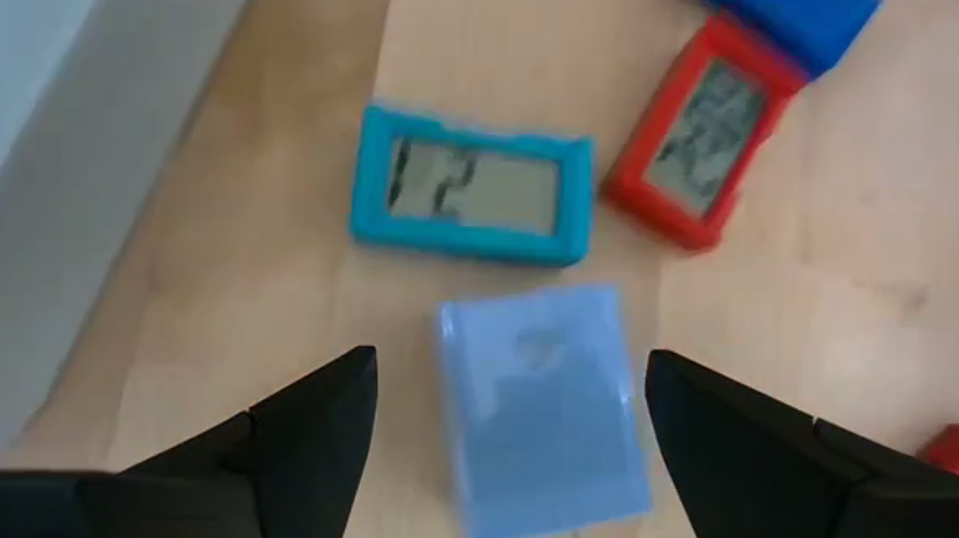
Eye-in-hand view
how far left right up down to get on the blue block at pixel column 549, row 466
right: 0.4 inches and down: 0.9 inches
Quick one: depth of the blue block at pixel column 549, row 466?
approx. 4.6 inches
